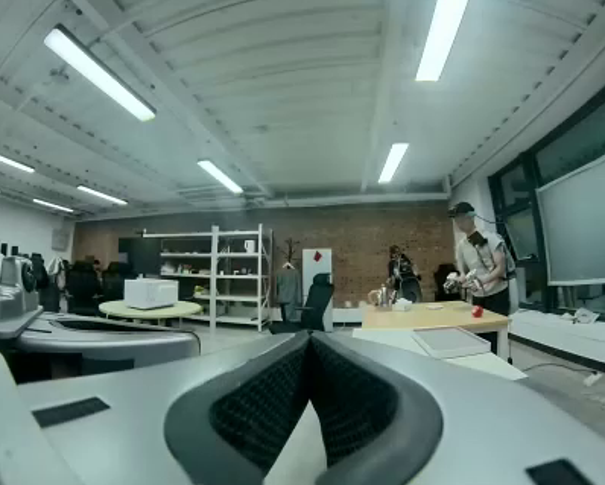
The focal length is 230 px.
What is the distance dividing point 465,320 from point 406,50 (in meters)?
2.157

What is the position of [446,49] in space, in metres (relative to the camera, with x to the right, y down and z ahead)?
(0.957, -1.270, 1.063)

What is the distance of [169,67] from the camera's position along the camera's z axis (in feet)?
5.181

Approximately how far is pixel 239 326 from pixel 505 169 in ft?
18.112

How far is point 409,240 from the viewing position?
4.374 metres

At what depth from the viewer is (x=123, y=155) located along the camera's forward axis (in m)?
3.074

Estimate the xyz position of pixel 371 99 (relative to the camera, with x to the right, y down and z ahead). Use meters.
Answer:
(0.733, -1.512, 2.108)

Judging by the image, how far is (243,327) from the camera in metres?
4.306

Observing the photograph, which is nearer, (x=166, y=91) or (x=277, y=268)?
(x=166, y=91)

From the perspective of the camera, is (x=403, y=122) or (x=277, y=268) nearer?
(x=403, y=122)

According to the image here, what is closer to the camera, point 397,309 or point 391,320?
point 391,320

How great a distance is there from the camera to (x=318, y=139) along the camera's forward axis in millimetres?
2944

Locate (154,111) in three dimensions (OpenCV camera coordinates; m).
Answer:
(-1.411, -1.198, 1.753)

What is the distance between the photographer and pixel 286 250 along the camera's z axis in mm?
4826

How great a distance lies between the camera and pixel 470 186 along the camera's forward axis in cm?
343.6

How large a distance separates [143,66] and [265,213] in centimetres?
374.2

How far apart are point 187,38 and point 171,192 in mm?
3707

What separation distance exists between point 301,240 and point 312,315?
2295 mm

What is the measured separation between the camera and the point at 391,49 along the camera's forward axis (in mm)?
1271

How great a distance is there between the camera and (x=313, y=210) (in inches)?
189.44

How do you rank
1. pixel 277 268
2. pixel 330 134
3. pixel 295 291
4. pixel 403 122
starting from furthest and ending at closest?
pixel 277 268 > pixel 295 291 > pixel 330 134 > pixel 403 122

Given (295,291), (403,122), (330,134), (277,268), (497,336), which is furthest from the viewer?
(277,268)

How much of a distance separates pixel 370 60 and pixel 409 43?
36.6cm
